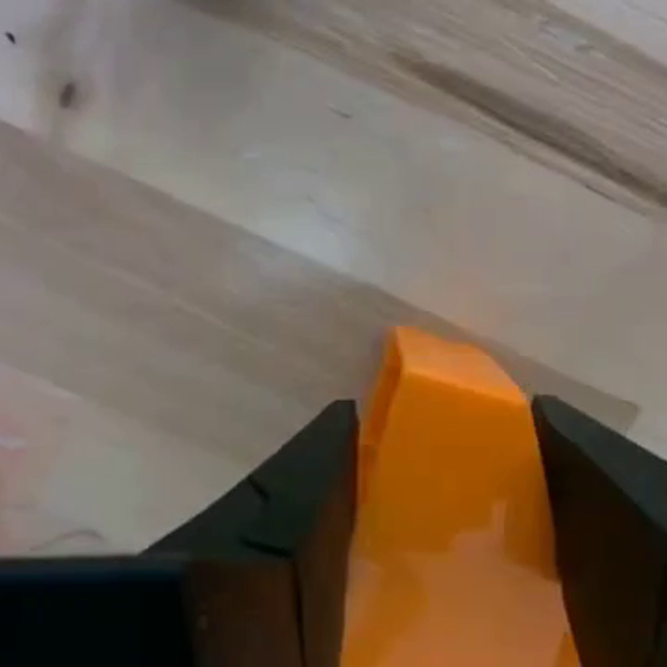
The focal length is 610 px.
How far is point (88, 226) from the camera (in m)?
0.114
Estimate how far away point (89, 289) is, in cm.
11.6
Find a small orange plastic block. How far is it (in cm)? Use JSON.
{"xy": [456, 604], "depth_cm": 9.1}
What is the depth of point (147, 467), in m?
0.122
